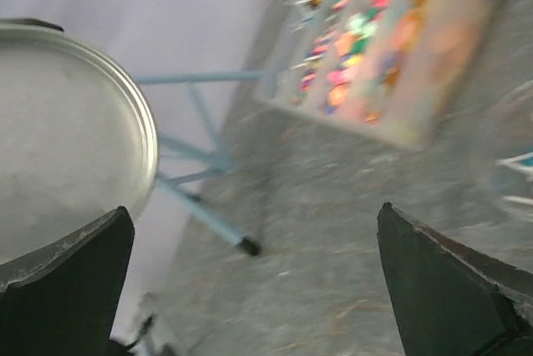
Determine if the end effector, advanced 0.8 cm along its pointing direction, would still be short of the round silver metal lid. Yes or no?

Yes

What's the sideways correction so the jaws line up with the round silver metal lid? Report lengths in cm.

Left by 8.2 cm

